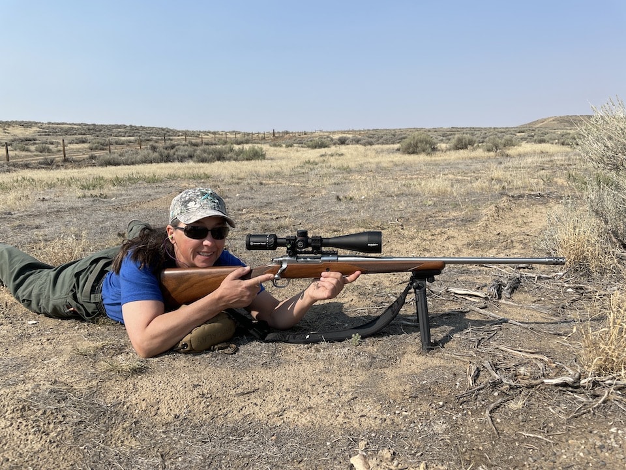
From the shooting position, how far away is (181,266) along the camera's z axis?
3467 mm

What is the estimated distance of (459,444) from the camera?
2.51 metres

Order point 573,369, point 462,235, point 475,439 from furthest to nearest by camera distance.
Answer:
point 462,235
point 573,369
point 475,439

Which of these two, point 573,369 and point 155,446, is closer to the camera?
point 155,446

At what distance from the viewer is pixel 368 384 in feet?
10.3

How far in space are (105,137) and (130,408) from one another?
5346 centimetres

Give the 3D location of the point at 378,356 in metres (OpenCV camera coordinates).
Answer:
(0.50, 0.92, 3.52)

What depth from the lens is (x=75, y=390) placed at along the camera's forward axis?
3088 millimetres

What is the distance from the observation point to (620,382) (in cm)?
284

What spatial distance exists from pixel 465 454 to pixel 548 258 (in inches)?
53.9

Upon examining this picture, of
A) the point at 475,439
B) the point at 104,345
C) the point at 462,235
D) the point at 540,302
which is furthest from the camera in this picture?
the point at 462,235

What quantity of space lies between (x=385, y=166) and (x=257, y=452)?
19413 millimetres

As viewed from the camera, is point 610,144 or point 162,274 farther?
point 610,144

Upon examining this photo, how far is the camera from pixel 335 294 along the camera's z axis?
3.32 meters

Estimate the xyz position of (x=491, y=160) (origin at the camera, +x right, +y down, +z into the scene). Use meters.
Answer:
(8.37, -3.50, 21.86)

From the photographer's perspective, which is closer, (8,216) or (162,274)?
(162,274)

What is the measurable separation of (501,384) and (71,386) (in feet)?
9.33

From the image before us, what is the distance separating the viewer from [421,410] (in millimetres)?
2822

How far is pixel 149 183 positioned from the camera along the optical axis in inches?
625

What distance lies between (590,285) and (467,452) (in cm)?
308

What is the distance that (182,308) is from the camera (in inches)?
127

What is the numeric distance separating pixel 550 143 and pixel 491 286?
32.8 m

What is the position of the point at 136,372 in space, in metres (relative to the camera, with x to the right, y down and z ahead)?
(-1.24, 0.96, 3.27)
